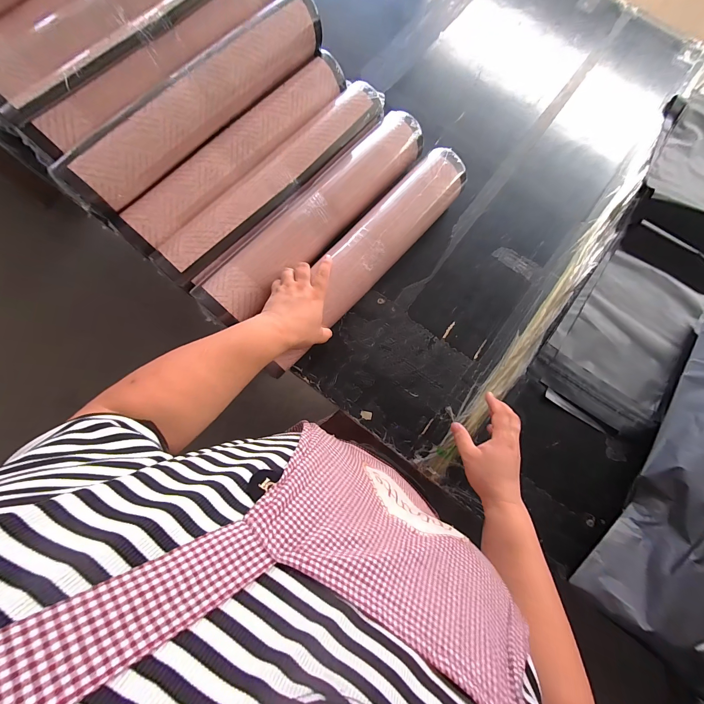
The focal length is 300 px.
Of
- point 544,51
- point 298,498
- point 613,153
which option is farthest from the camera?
point 544,51

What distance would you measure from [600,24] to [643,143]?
1.053ft

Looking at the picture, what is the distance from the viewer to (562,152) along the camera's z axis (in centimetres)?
64.1

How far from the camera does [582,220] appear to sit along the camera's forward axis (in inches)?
23.74

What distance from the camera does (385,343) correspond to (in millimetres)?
551

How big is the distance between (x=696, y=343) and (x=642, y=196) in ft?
0.993

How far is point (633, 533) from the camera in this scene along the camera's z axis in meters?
0.488

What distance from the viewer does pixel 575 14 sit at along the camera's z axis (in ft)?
2.310

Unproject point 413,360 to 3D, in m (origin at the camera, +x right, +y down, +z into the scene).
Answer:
(0.110, 0.016, 0.548)

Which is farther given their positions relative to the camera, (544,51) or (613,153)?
(544,51)

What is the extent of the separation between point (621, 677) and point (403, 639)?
6.449 ft

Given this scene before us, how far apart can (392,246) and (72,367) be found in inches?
80.98

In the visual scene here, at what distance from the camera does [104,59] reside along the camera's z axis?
446mm

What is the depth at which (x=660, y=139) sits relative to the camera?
63.6cm

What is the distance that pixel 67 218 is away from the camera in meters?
1.459

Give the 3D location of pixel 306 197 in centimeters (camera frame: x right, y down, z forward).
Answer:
(-7.6, -25.8, 50.8)

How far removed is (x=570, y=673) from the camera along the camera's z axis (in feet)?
1.046

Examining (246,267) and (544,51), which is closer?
(246,267)

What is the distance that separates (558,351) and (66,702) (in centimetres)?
67.2

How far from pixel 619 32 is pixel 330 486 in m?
1.134

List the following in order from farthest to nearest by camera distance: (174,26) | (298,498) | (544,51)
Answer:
(544,51) > (174,26) > (298,498)

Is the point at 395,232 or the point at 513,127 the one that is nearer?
the point at 395,232

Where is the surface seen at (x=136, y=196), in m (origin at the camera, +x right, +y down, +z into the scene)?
(-0.336, -0.242, 0.474)
